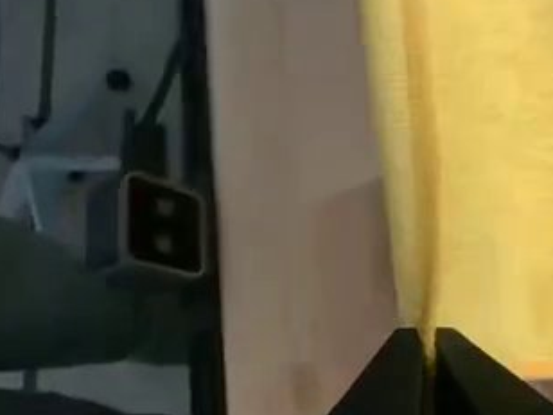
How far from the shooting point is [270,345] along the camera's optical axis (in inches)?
10.00

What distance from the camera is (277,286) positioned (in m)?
0.261

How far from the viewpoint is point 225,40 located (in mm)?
331

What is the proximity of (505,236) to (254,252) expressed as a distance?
0.411 feet

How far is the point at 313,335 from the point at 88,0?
2039 mm

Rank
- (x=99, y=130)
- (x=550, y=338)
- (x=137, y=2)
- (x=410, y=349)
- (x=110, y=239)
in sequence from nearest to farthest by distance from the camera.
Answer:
(x=410, y=349) < (x=550, y=338) < (x=110, y=239) < (x=99, y=130) < (x=137, y=2)

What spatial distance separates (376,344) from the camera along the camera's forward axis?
0.728 ft

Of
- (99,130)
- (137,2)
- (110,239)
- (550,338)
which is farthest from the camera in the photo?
(137,2)

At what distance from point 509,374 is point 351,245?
0.165m

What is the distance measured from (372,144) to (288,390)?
0.362 feet

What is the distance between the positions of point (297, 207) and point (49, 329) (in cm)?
54.1

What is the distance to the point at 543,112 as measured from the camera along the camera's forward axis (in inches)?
7.48

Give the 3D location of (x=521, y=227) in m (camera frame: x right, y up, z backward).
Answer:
(0.081, -0.006, -0.183)

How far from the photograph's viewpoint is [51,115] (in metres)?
1.966

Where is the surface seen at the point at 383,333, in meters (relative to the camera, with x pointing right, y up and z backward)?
(0.042, -0.049, -0.221)

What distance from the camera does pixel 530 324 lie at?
0.175 metres

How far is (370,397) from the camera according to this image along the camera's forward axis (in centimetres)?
7.3

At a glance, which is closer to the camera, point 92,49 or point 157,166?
point 157,166

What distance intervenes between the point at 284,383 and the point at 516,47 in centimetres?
16.0

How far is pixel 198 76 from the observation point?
0.335 metres

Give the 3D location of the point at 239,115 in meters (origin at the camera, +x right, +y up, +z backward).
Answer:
(-0.017, 0.046, -0.307)

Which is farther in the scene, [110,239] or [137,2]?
[137,2]
